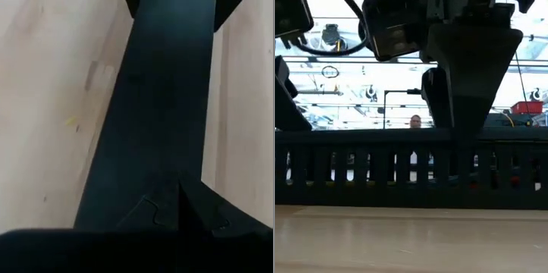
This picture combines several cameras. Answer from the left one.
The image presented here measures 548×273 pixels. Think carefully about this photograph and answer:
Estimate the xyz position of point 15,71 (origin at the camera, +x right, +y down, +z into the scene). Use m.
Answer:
(-0.079, -0.042, 0.166)

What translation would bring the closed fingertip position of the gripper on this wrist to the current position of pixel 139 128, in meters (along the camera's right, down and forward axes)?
(-0.016, -0.024, 0.000)

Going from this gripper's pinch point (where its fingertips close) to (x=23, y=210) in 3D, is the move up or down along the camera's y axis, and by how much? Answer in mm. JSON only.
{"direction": "down", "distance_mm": 19}

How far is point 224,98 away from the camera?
180mm

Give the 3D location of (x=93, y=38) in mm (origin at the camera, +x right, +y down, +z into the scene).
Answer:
(-32, -73, 186)

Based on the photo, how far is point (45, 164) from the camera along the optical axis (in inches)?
5.70

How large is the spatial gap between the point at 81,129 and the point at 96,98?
0.024 meters

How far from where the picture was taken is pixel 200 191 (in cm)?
8.0

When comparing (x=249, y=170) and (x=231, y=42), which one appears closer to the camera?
(x=249, y=170)

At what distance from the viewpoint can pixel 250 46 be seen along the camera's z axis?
0.206 m

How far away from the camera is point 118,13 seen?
0.655ft

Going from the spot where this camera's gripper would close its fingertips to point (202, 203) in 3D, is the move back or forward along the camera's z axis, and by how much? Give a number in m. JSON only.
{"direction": "back", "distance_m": 0.038}

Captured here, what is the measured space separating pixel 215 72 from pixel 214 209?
0.481 feet

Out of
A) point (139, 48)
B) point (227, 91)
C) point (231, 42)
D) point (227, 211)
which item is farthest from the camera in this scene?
point (231, 42)

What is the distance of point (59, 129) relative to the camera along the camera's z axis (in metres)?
0.154

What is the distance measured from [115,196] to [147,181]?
0.046 ft

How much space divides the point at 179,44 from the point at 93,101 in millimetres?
68

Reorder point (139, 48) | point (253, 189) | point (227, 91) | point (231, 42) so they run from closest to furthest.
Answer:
point (139, 48)
point (253, 189)
point (227, 91)
point (231, 42)

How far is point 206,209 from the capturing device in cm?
6.7

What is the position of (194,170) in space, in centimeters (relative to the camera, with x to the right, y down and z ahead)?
(2.5, 1.4, 10.3)

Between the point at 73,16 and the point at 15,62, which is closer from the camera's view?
the point at 15,62

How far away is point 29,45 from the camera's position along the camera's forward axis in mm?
176

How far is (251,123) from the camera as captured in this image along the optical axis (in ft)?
0.571

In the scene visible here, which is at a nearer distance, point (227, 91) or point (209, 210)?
point (209, 210)

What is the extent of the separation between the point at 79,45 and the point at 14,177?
0.101 meters

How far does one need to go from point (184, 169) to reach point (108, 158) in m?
0.032

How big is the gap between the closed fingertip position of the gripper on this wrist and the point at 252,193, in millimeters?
74
